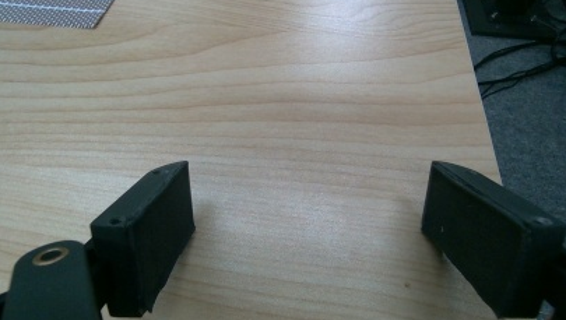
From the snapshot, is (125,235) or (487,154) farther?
(487,154)

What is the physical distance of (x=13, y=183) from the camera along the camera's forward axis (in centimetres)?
11.1

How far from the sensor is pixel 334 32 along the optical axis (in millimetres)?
150

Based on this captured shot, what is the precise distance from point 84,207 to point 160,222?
0.178ft

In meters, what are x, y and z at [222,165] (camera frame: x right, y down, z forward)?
(-0.023, 0.002, 0.115)

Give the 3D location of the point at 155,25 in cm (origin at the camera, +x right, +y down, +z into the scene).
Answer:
(-6.4, -6.8, 15.3)

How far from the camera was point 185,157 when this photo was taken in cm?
11.6

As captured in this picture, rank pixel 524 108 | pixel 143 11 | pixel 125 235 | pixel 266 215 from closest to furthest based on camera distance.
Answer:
pixel 125 235 < pixel 266 215 < pixel 143 11 < pixel 524 108

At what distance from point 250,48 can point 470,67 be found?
0.336 feet

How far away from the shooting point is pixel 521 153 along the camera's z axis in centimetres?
86.1

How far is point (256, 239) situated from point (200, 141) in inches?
1.78

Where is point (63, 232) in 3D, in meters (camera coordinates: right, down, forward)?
(-0.075, 0.025, 0.102)

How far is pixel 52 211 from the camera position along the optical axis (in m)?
0.106

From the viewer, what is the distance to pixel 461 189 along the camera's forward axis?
7.4cm

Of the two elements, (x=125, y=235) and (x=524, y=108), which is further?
(x=524, y=108)

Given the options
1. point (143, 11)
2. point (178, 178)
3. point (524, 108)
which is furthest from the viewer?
point (524, 108)

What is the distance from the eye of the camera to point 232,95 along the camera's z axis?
131mm

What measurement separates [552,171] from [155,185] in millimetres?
1080

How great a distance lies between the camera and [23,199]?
0.108 metres

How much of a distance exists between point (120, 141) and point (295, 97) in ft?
0.240

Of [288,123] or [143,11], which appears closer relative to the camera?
[288,123]

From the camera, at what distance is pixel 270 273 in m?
0.096

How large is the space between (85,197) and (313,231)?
0.082m
